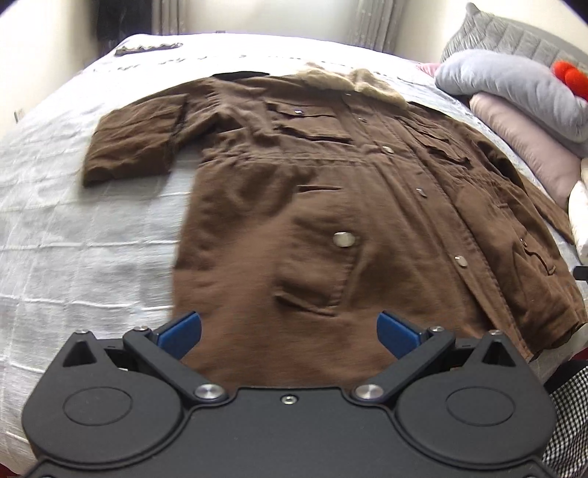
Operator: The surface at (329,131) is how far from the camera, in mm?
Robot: 401 millimeters
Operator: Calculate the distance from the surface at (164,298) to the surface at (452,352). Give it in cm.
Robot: 21.5 centimeters
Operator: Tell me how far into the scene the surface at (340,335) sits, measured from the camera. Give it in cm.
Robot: 19.5 centimeters
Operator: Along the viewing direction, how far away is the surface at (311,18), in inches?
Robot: 69.2 inches
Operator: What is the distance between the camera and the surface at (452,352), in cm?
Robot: 8.1 centimeters
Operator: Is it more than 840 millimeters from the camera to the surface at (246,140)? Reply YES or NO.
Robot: NO
